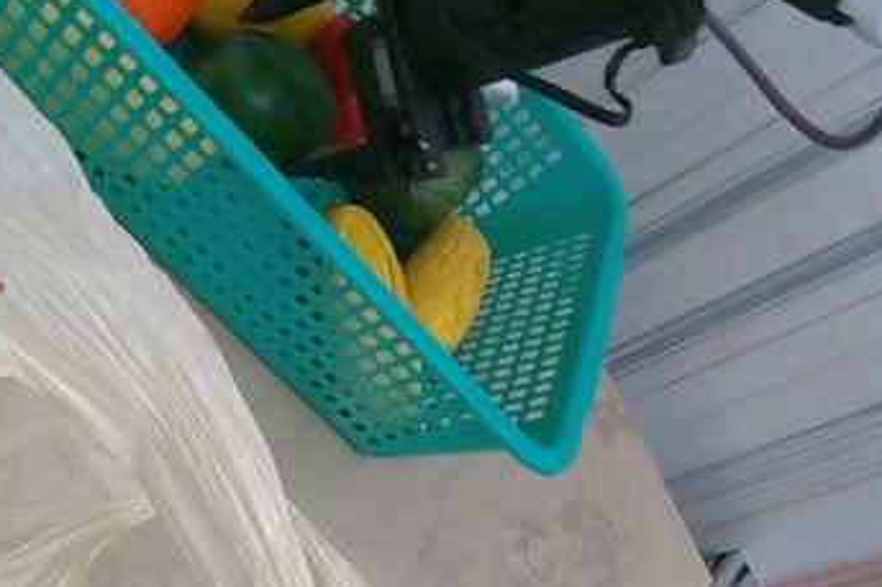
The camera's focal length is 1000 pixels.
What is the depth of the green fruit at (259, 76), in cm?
47.4
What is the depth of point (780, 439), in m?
0.75
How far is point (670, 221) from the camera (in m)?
0.74
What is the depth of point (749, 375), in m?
0.75
